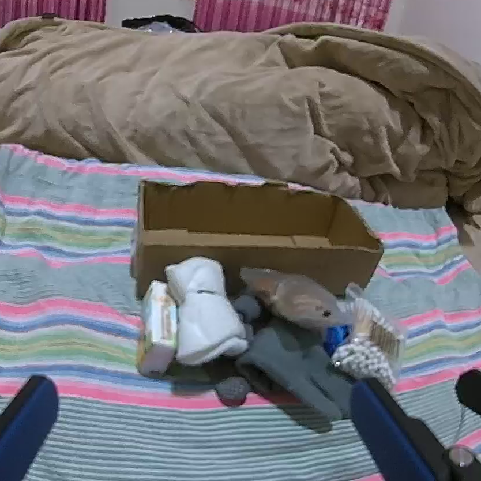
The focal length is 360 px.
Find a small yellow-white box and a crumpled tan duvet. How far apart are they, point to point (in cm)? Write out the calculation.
Small yellow-white box: at (157, 334), depth ~ 25.6 cm
Crumpled tan duvet: at (205, 100), depth ~ 51.5 cm
Gap across the image ~ 33.3 cm
Depth gap = 51.5 - 25.6 = 25.9 cm
Distance = sqrt(gap across the image**2 + depth gap**2) = sqrt(33.3**2 + 25.9**2) = 42.2 cm
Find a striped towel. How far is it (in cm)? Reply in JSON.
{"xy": [32, 313], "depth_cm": 31.0}
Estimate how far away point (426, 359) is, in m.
0.332
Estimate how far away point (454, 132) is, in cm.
47.3
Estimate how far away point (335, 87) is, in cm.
51.1
